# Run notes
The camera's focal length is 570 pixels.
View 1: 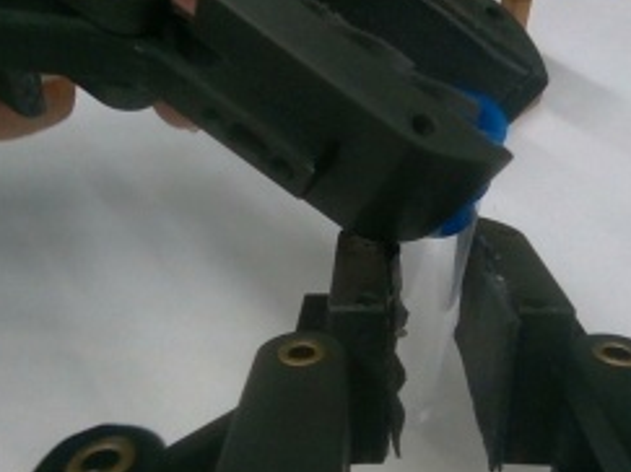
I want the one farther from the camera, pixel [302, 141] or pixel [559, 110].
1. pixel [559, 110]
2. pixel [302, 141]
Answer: 1
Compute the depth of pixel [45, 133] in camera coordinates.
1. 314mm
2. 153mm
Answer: 1
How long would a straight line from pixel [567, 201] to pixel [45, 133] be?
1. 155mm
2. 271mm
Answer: 2
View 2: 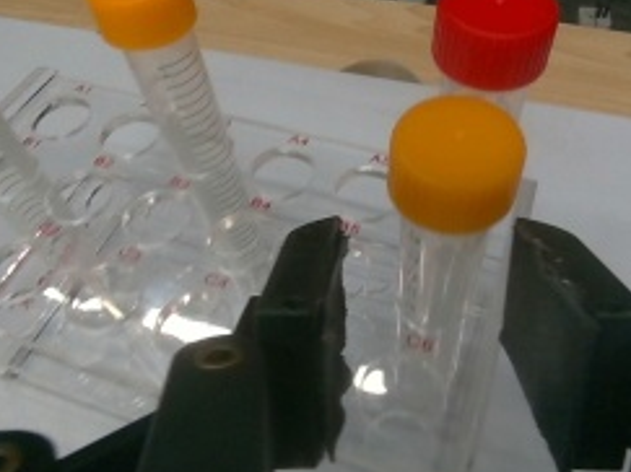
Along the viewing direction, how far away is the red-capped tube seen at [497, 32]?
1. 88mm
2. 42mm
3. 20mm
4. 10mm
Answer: 1
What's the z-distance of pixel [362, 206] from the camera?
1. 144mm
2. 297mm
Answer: 1
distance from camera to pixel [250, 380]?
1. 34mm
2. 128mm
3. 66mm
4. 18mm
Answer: 3
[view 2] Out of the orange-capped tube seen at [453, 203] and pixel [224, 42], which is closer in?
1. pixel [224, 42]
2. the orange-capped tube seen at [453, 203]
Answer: 2
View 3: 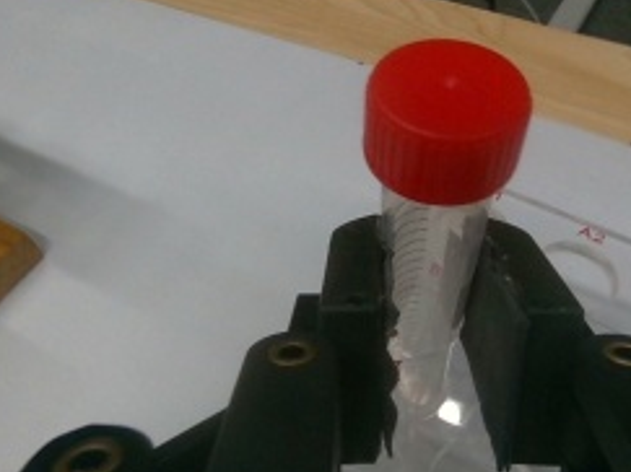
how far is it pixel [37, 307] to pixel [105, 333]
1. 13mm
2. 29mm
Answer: 2
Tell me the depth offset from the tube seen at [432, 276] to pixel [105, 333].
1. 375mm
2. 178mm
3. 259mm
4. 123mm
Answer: 4
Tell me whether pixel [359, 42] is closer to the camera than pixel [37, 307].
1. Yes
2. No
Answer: 2
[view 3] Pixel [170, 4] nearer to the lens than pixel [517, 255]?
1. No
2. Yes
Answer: 1
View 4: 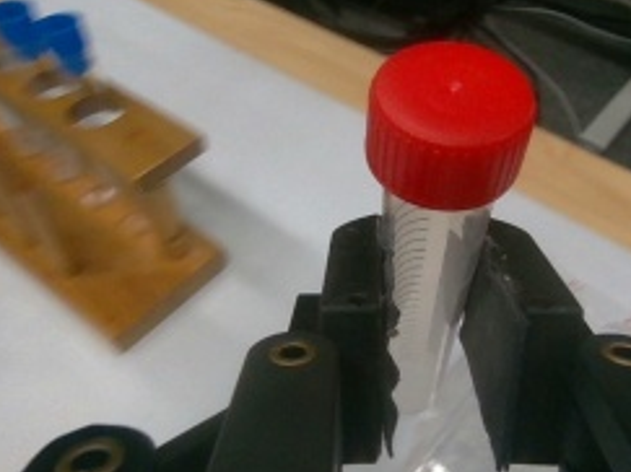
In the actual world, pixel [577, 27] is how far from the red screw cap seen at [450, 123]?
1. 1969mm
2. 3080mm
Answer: 1
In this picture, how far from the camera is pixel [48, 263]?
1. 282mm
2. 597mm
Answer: 1
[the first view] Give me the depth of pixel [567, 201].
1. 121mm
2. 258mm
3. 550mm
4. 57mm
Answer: 2
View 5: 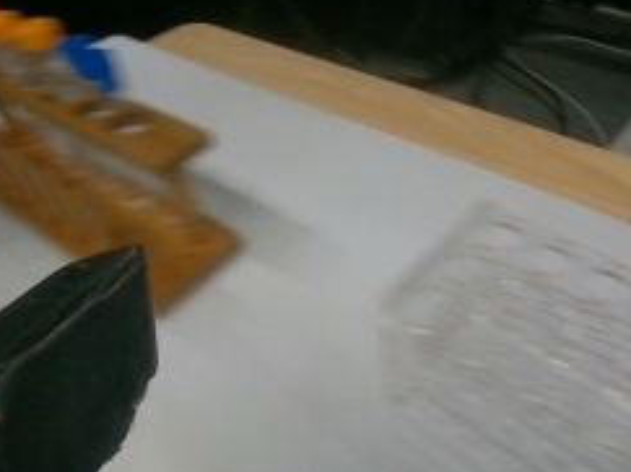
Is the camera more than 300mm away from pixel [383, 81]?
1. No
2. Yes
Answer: 2
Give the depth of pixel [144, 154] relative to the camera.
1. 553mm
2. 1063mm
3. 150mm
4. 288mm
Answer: 4
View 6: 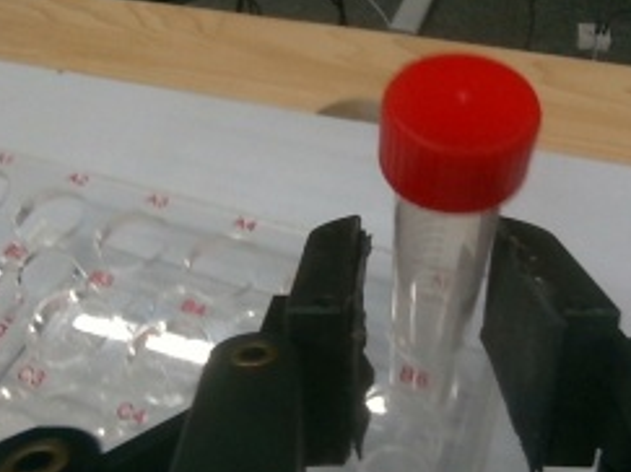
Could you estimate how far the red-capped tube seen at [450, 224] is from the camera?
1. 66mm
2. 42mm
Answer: 1
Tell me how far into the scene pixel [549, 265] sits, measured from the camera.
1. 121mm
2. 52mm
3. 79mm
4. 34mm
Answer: 3
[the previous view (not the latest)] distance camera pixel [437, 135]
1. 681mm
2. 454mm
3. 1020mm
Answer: 2
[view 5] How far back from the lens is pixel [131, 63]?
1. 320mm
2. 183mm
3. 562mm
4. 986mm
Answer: 3
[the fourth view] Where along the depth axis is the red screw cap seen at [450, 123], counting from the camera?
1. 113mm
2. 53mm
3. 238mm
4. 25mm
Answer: 2
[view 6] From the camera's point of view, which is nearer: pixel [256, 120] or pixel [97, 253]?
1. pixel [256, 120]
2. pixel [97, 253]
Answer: 2
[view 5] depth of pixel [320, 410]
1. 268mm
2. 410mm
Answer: 1
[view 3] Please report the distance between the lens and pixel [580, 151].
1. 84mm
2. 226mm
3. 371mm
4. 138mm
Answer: 2
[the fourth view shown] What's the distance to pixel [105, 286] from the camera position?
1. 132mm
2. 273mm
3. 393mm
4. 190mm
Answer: 2
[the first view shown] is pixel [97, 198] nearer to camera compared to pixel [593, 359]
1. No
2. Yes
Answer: 1
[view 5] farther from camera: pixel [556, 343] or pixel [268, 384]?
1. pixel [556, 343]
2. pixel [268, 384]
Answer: 2
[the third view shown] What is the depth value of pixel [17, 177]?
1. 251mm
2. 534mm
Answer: 1
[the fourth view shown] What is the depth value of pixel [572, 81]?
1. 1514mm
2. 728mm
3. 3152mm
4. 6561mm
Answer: 1
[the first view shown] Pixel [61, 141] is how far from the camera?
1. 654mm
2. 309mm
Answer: 2
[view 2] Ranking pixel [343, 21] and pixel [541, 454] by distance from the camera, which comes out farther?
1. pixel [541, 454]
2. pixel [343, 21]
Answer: 2
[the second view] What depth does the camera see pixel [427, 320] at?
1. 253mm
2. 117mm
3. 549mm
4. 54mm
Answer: 2
